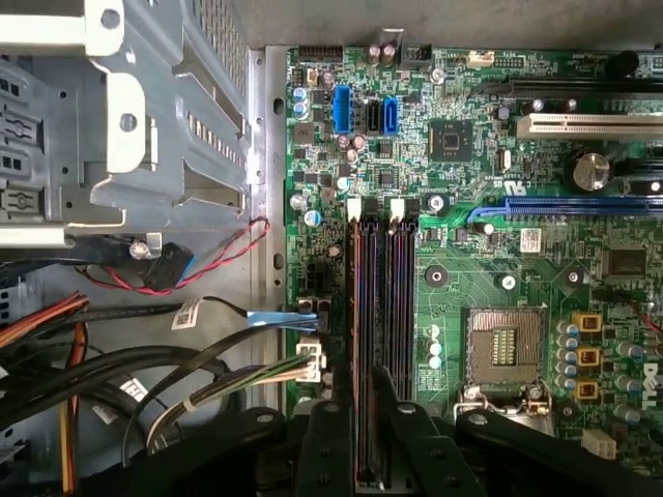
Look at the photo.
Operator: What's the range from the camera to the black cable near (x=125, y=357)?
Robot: roughly 18.1 cm
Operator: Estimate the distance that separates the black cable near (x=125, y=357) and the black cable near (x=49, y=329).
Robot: roughly 6.0 cm
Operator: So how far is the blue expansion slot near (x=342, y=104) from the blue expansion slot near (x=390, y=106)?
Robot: roughly 2.4 cm
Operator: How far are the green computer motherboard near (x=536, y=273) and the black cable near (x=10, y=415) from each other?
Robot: roughly 24.5 cm
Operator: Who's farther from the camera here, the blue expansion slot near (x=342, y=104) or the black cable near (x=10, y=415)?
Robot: the blue expansion slot
